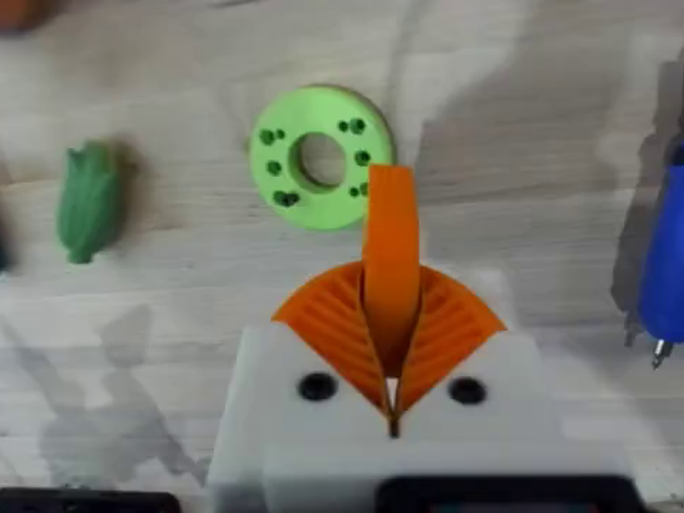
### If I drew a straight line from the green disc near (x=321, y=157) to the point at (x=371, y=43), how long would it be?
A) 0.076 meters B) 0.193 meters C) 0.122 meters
A

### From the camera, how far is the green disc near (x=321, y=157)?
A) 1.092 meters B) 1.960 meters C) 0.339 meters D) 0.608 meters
C

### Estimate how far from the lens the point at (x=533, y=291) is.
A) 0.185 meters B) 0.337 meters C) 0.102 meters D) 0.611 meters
B

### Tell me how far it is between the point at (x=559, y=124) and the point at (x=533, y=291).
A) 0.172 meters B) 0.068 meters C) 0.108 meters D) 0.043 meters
C

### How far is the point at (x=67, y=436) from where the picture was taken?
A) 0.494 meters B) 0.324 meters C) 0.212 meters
A

